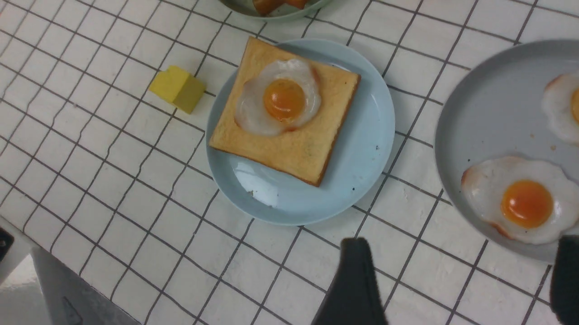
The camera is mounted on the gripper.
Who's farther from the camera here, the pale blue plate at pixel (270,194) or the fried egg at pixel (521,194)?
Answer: The pale blue plate
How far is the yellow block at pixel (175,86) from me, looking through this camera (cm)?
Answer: 43.0 cm
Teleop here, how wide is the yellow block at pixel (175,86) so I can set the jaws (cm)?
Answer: 5.0 cm
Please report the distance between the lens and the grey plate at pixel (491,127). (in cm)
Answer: 36.1 cm
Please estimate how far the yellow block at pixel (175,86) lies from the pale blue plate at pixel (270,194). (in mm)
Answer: 152 mm
